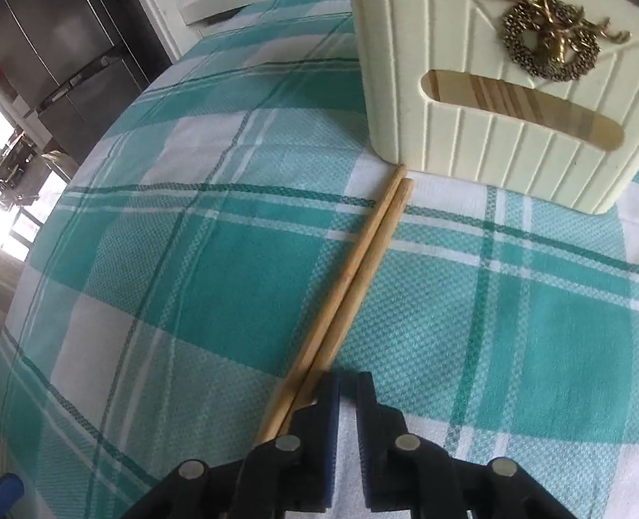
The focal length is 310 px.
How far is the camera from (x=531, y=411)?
9.5 cm

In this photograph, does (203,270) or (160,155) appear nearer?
(203,270)

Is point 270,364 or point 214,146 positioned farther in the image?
point 214,146

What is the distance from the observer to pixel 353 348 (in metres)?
0.126

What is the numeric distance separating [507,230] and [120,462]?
0.799 feet

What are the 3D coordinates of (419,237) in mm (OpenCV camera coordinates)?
(48, -11, 144)

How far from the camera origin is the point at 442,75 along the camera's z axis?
109 mm

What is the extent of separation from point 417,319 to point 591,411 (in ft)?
0.316

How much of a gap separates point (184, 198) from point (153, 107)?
0.684ft

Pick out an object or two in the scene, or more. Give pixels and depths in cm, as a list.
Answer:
- green-checked tablecloth (187, 282): 16.3 cm
- cream utensil holder (496, 95): 10.4 cm

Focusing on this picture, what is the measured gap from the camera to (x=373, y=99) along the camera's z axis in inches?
5.54

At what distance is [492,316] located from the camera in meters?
0.119

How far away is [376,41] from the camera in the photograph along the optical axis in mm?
107

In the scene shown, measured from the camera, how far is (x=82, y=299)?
0.600 ft

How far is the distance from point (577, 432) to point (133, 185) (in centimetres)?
33.4

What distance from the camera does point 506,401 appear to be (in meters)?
0.100

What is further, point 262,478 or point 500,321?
point 500,321

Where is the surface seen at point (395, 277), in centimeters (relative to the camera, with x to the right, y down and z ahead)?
(3.4, 0.8, 13.8)
